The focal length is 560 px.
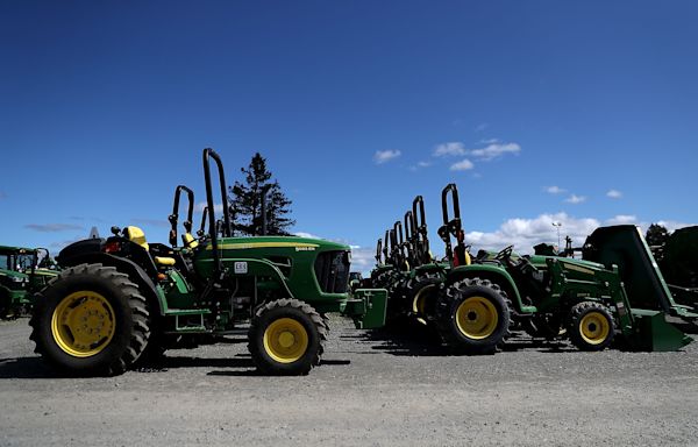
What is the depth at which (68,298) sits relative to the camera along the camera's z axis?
7.20 m

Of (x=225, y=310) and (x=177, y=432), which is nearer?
(x=177, y=432)

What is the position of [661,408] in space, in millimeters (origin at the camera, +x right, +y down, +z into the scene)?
(2917, 1722, 5223)

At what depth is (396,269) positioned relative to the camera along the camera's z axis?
50.2 ft

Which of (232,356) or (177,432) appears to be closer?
(177,432)

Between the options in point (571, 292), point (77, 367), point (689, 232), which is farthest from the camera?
point (689, 232)

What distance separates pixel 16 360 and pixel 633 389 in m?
8.39

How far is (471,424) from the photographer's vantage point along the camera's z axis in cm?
462

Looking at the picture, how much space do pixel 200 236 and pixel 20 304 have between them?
12.8 m

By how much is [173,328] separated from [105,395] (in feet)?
5.93

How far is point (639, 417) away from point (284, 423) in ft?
10.1

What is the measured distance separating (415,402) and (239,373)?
8.97 feet

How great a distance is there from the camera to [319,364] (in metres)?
7.77

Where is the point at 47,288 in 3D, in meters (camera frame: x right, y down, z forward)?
(-3.90, 0.83, 7.23)

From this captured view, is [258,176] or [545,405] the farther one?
[258,176]

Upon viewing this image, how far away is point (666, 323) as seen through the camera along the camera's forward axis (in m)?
9.26

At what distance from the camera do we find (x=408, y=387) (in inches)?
243

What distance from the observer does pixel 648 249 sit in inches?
441

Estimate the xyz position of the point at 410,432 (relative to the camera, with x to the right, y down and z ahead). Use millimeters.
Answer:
(477, 1632, 4371)

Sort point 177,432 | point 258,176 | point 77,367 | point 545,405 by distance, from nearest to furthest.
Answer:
point 177,432 < point 545,405 < point 77,367 < point 258,176

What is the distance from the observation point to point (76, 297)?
7.21m

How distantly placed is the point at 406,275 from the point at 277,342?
6004 millimetres

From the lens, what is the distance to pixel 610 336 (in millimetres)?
9422
